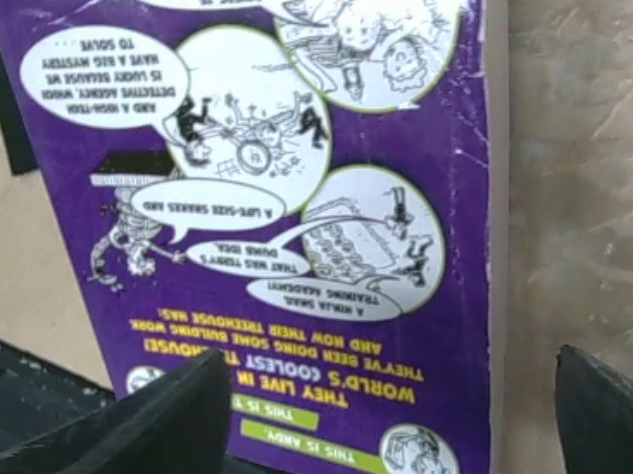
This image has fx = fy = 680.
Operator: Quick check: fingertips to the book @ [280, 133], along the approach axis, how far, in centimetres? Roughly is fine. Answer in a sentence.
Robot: The gripper's remaining advance to be level with the book @ [280, 133] is 5 centimetres.
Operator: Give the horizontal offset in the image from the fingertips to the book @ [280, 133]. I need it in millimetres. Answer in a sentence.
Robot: Compared with the fingertips, the book @ [280, 133] sits off to the side by 26 millimetres to the left.
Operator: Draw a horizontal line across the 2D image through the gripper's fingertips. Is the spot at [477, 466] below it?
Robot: Yes.
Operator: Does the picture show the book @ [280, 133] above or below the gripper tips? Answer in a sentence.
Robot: In the picture, the book @ [280, 133] is above the gripper tips.
